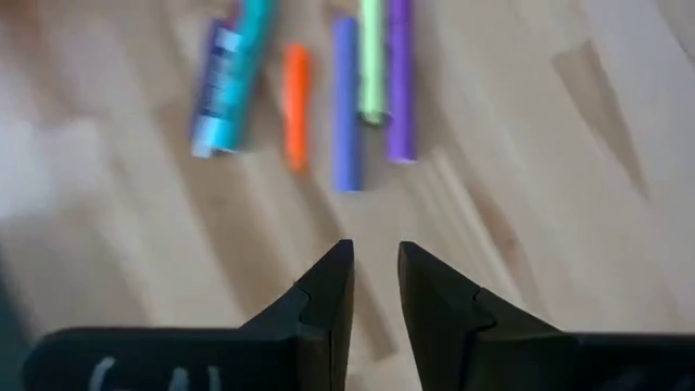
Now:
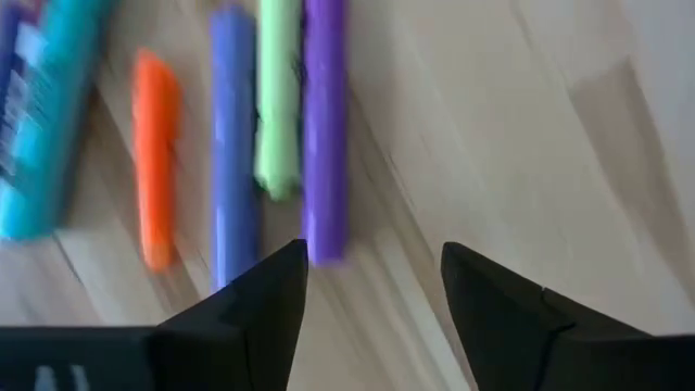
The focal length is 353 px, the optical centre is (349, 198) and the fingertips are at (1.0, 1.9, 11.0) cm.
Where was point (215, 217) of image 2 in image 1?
[333, 137]
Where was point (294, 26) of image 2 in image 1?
[384, 23]
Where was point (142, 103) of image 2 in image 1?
[291, 72]
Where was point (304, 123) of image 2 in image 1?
[389, 79]
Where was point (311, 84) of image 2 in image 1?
[393, 55]
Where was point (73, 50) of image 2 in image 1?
[259, 40]
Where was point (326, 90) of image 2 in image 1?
[401, 58]
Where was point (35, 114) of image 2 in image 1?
[235, 76]
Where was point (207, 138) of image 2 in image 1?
[326, 93]
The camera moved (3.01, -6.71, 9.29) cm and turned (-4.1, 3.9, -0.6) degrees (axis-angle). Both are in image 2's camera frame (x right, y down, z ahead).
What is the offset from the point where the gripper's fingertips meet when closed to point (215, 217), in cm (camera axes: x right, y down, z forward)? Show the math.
Match in image 1: (333, 137)
Lens distortion: small
With the camera's turn undone = (333, 137) rotated by (4.1, -3.9, 0.6) degrees = (309, 110)
Disparity in y = 110 - 217 = -107 px
Pixels from centre = 110 - 198 = -88 px
Depth = (focal length * move down - pixels from centre * move ahead) / disparity = (353 * (-6.71) - (-88) * 9.29) / (-107) = (-2368.63 - (-817.52)) / (-107) = -1551.11 / (-107) = 14.5 cm
Right of the camera = (x - centre x) * depth / focal length = (215 - 349) * 14.5 / 353 = -5.5 cm
Down from the camera = (y - centre y) * depth / focal length = (217 - 198) * 14.5 / 353 = 0.8 cm
Offset = (right, down, depth) - fingertips = (-5.5, 0.8, 14.5) - (1.0, 1.9, 11.0) = (-6.5, -1.1, 3.5) cm
If I closed now, would that point be between the fingertips? no
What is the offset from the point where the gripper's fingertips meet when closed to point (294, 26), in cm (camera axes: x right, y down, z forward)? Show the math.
Match in image 1: (384, 23)
Lens distortion: small
With the camera's turn undone = (384, 23) rotated by (4.1, -3.9, 0.6) degrees = (363, -8)
Disparity in x = 363 - 294 = 69 px
Pixels from centre = 363 - 349 = 14 px
Depth = (focal length * move right - pixels from centre * move ahead) / disparity = (353 * 3.01 - 14 * 9.29) / 69 = (1062.53 - 130.06) / 69 = 932.47 / 69 = 13.5 cm
Right of the camera = (x - centre x) * depth / focal length = (294 - 349) * 13.5 / 353 = -2.1 cm
Down from the camera = (y - centre y) * depth / focal length = (26 - 198) * 13.5 / 353 = -6.6 cm
Offset = (right, down, depth) - fingertips = (-2.1, -6.6, 13.5) - (1.0, 1.9, 11.0) = (-3.1, -8.5, 2.5) cm
If I closed now, would that point be between the fingertips? no
